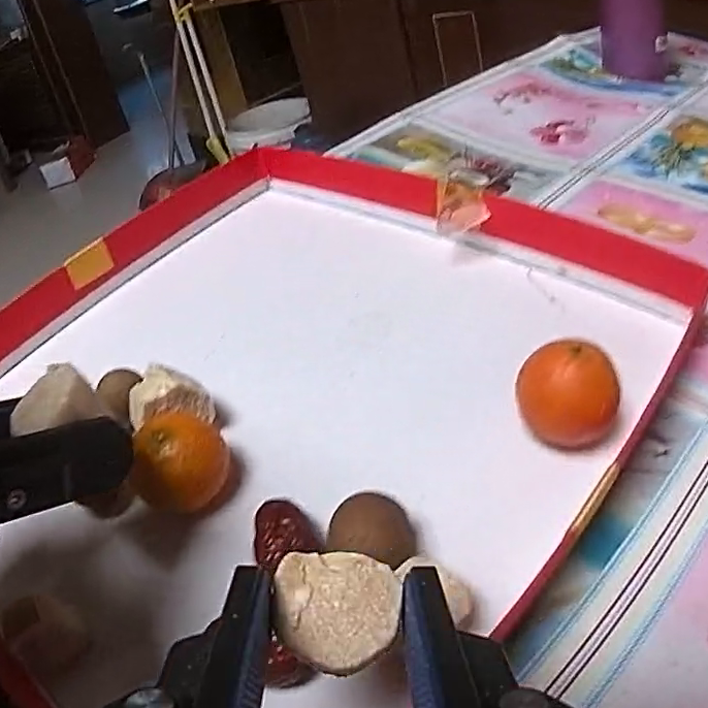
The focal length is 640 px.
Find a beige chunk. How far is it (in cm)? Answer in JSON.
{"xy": [340, 600], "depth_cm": 11.7}
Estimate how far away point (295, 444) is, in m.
0.217
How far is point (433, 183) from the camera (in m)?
0.282
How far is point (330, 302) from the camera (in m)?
0.270
